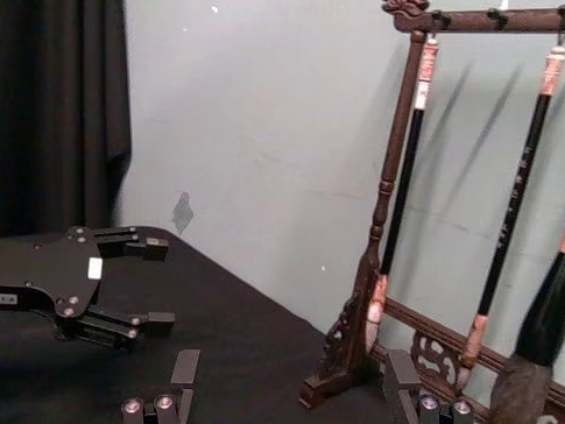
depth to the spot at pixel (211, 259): 720 millimetres
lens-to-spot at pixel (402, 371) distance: 152 millimetres
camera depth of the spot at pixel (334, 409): 408 millimetres
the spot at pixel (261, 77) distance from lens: 596 millimetres
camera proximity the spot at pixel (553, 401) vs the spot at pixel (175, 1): the spot at pixel (553, 401)
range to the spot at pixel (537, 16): 285 millimetres
